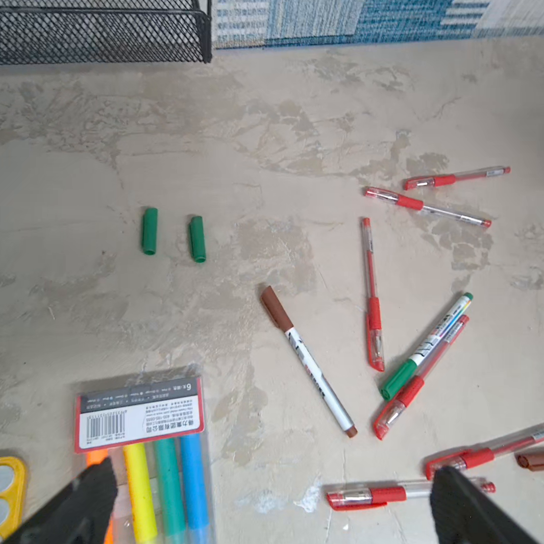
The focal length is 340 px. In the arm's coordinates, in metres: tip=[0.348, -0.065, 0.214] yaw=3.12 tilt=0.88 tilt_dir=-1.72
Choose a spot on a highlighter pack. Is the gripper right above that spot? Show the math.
Highlighter pack: pixel (140, 424)
Where the gripper would land: (239, 459)
Offset right in the image ~ -0.075 m
Offset up in the image ~ 0.024 m
Image right, in the arm's axes = (cos(yaw), sin(yaw)) = (cos(3.12), sin(3.12)) = (-1.000, 0.022)
Image up, in the arm's axes = (-sin(yaw), cos(yaw)) = (-0.022, -1.000)
Move = offset right * image right + offset up * image up = -0.075 * (-1.000, 0.022) + 0.024 * (-0.022, -1.000) = (0.074, -0.026) m
Target = tip + move = (0.348, -0.065) + (0.074, -0.026) = (0.422, -0.091) m
Distance to move = sqrt(0.074**2 + (-0.026)**2) = 0.078 m
Lined up (within 0.02 m)? 0.078 >= 0.02, so no
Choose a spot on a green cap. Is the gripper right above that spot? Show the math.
Green cap: pixel (409, 367)
Where the gripper would land: (239, 459)
Offset right in the image ~ 0.152 m
Offset up in the image ~ 0.070 m
Image right, in the arm's axes = (cos(yaw), sin(yaw)) = (cos(3.12), sin(3.12)) = (-1.000, 0.022)
Image up, in the arm's axes = (-sin(yaw), cos(yaw)) = (-0.022, -1.000)
Move = offset right * image right + offset up * image up = 0.152 * (-1.000, 0.022) + 0.070 * (-0.022, -1.000) = (-0.154, -0.067) m
Target = tip + move = (0.348, -0.065) + (-0.154, -0.067) = (0.194, -0.132) m
Distance to move = sqrt((-0.154)**2 + (-0.067)**2) = 0.168 m
Lined up (within 0.02 m)? 0.168 >= 0.02, so no
